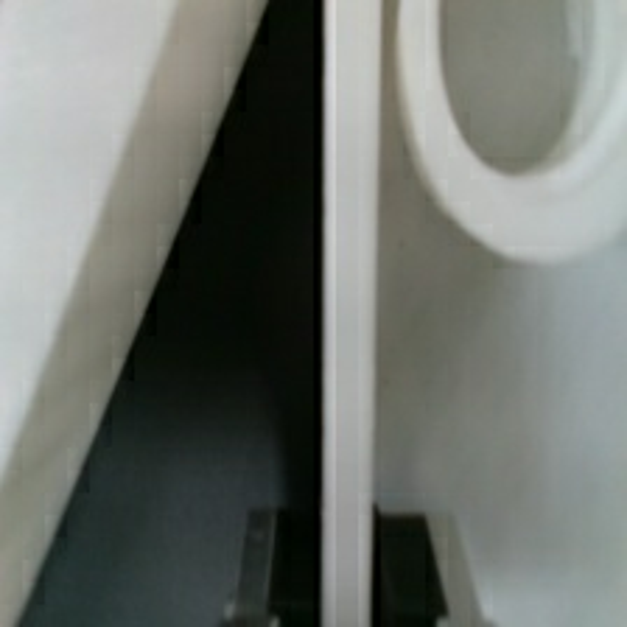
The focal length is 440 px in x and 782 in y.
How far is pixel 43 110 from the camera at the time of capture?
0.061m

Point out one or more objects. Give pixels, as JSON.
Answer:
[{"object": "tabletop", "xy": [519, 393]}]

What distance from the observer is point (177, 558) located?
99 mm

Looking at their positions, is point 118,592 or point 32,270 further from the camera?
point 118,592

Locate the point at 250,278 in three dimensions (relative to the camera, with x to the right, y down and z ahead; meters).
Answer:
(-0.014, -0.003, 0.091)

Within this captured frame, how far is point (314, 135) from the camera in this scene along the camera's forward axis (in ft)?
0.286

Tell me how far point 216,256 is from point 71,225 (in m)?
0.031

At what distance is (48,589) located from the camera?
0.342 ft

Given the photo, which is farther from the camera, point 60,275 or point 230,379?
point 230,379

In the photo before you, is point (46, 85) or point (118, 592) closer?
point (46, 85)

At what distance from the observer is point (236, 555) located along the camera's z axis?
3.83 inches

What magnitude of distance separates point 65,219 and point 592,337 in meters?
0.087

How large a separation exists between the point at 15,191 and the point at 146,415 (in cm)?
4.1

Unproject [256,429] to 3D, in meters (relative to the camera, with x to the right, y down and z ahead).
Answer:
(-0.013, 0.014, 0.094)

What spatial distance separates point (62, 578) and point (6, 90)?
6.9 centimetres

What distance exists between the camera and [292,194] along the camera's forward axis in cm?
8.8

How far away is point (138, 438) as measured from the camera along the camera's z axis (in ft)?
0.320

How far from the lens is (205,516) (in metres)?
0.097
